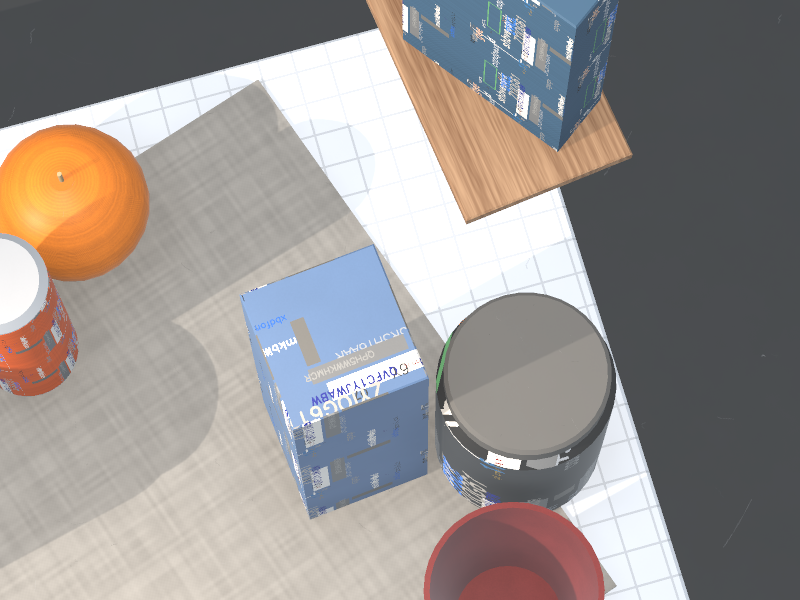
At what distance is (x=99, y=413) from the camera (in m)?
1.476

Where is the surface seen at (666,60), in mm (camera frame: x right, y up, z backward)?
(244, 219, -2508)

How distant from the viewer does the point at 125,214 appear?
1.442 meters

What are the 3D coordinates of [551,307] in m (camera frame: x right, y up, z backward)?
(0.074, -0.004, -1.343)

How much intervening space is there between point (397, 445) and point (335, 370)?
0.117 meters

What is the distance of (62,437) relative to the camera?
1473 millimetres

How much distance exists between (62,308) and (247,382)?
0.391ft

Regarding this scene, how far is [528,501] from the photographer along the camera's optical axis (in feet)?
4.636

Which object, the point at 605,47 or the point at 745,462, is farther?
the point at 745,462

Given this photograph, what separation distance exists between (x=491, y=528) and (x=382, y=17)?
271 millimetres

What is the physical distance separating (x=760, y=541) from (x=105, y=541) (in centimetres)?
104.4

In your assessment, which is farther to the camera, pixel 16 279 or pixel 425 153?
pixel 425 153

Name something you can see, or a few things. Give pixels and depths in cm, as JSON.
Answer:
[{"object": "box", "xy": [340, 380], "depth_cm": 126.4}]

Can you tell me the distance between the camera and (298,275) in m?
1.278

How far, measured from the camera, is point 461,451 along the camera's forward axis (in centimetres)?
136.1

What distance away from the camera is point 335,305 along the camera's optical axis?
127.4 centimetres

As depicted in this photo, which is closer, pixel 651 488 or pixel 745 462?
pixel 651 488

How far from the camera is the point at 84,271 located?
1450 millimetres
